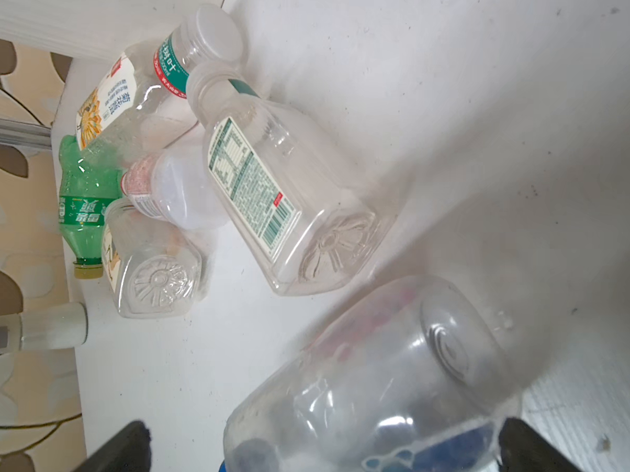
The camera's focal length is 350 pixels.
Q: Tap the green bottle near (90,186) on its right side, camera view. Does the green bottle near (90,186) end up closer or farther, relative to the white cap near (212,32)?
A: Farther
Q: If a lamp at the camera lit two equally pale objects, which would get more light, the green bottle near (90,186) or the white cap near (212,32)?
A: The white cap
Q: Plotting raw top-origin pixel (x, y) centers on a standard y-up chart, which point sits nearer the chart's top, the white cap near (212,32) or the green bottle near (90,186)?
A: The green bottle
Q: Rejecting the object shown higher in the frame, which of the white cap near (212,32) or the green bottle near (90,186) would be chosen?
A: The green bottle
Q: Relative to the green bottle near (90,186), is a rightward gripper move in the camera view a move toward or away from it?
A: Away from
